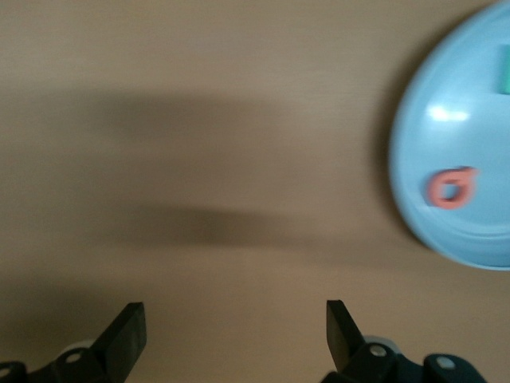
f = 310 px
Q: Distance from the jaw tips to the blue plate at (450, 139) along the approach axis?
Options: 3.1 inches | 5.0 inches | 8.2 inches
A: 3.1 inches
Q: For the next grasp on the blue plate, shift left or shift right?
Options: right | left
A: right
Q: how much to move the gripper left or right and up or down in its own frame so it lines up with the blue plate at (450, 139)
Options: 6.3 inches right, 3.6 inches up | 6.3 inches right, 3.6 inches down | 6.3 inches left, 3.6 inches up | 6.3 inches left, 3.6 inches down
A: 6.3 inches right, 3.6 inches up
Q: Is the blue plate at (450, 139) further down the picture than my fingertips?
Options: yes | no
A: no
